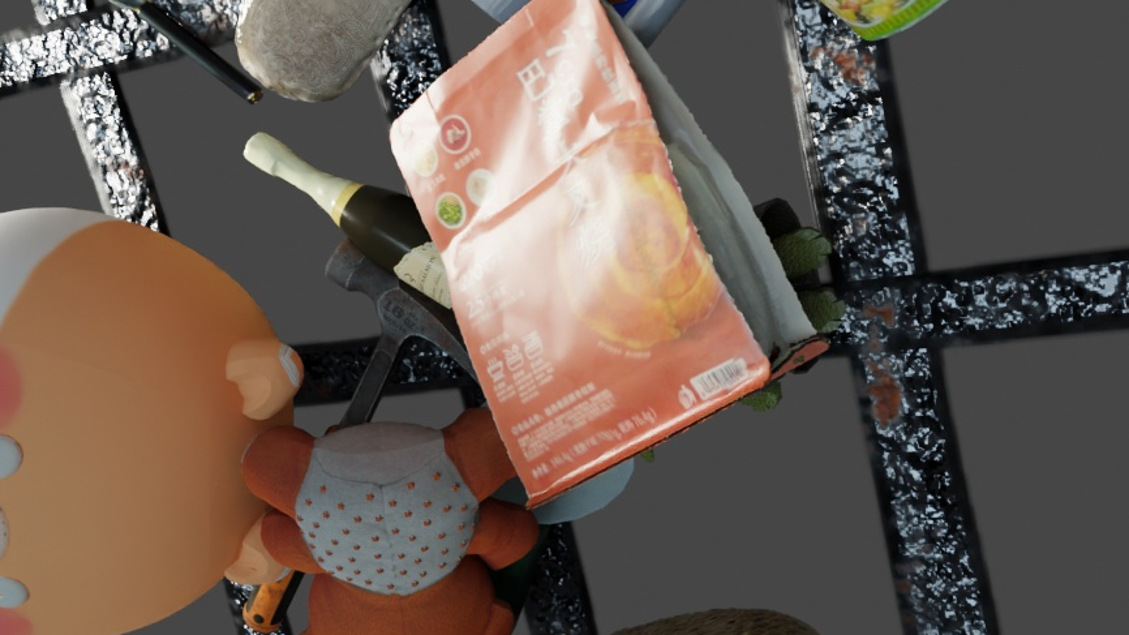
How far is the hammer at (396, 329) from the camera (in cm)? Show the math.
Opposite edges: (352, 244), (260, 633)
True size across the view: about 27.0 cm
Size in the image = sqrt((352 - 260)^2 + (633 - 244)^2) = 400 px
Focal length: about 1200 px
Distance from the camera = focal length * true size / size in the image = 1200 * 27.0 / 400 = 81.0 cm
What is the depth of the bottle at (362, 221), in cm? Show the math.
Opposite edges: (250, 136), (451, 303)
True size across the view: about 16.1 cm
Size in the image = sqrt((451 - 250)^2 + (303 - 136)^2) = 261 px
Distance from the camera = focal length * true size / size in the image = 1200 * 16.1 / 261 = 74.0 cm
